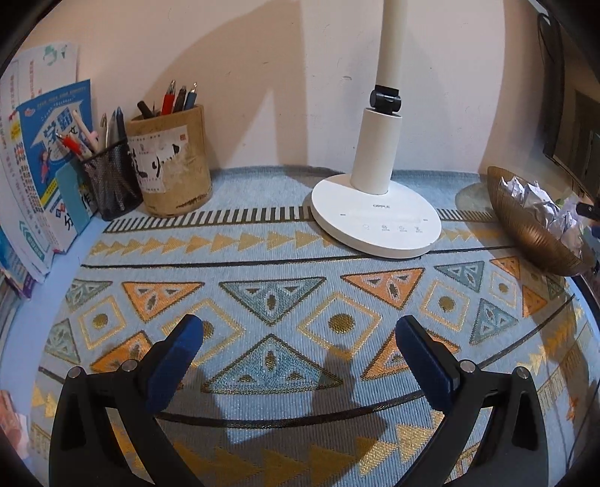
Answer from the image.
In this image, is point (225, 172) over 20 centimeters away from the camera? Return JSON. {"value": true}
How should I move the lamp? Hold it upright by its post, support the round base, and keep any cord from snagging.
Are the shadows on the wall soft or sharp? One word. Soft
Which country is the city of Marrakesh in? Marrakesh is in Morocco.
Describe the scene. A table against a pale wall is covered with a blue cloth patterned with triangles and diamonds. A white lamp stands near the back, with two pen holders and some books to the left and a brown bowl of crumpled silvery material to the right. Two dark gripper fingers reach in from the bottom.
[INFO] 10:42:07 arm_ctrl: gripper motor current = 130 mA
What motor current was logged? 130 mA
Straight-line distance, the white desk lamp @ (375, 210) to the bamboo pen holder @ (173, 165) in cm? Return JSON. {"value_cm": 22.2}
